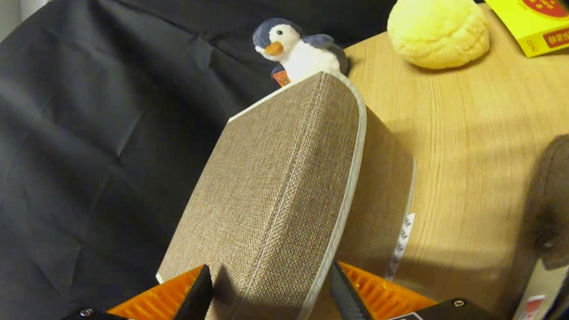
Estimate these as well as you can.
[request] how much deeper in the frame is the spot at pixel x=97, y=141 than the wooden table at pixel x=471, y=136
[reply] The gap is 441 mm.
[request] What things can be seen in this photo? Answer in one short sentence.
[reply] A woven-fabric box, a penguin plush, a yellow soft toy, part of a yellow box, a brown object at the right edge, a wooden table, a dark cloth and orange gripper fingers are in view.
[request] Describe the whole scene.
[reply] A brown, woven-fabric box with pale trim stands on a light wooden surface, with a plush toy peeking over its far edge. Other items, including a puffy soft toy and part of a printed box, sit near the top right, and a dark cloth hangs on the left. The fingers of a gripper reach in from the bottom of the picture.
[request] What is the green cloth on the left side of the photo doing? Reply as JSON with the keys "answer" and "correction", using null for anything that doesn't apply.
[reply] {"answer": "It hangs as a backdrop beside the table.", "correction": "The cloth on the left is black or very dark, not green."}
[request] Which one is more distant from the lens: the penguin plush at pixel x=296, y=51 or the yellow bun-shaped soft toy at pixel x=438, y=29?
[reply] The penguin plush is more distant.
